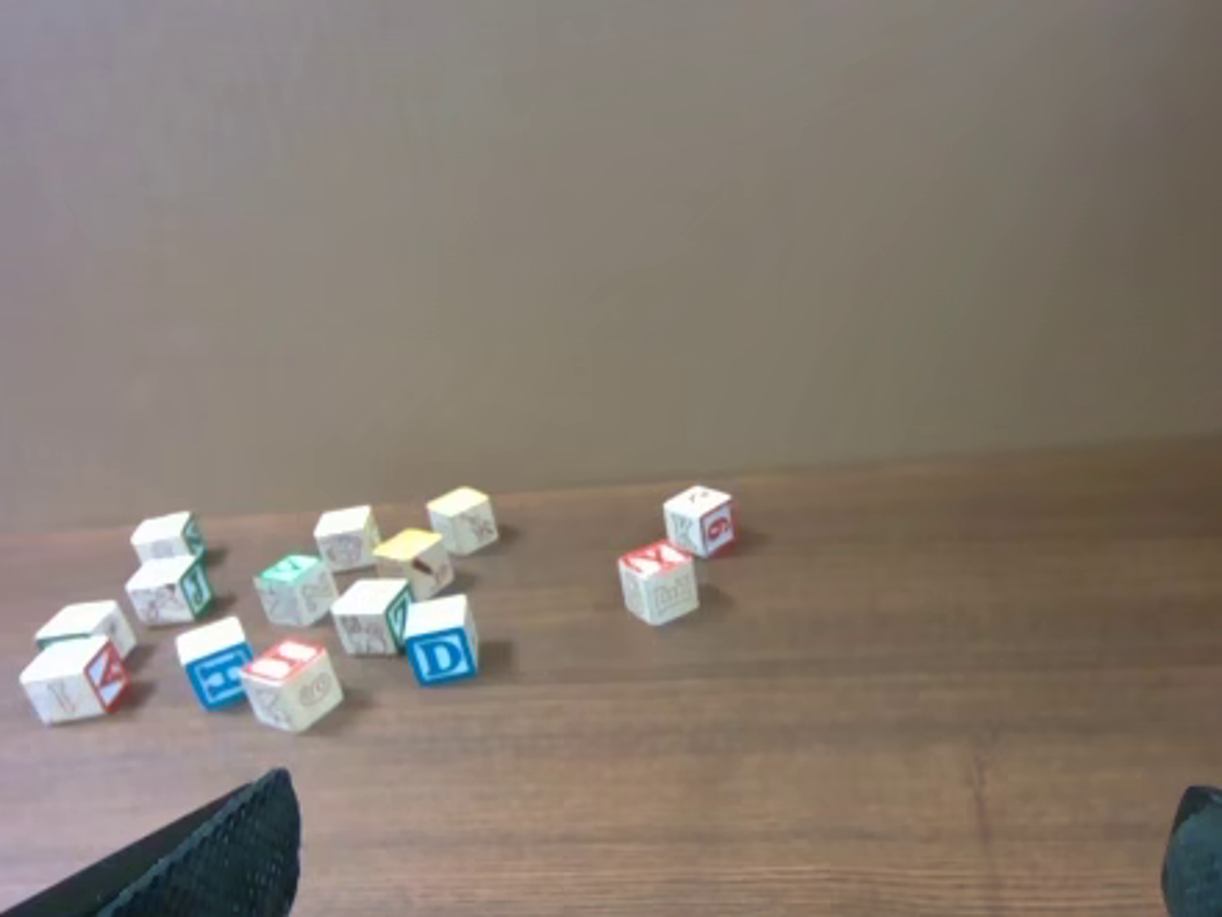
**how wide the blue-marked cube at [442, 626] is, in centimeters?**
3.5 cm.

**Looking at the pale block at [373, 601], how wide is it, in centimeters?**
3.5 cm.

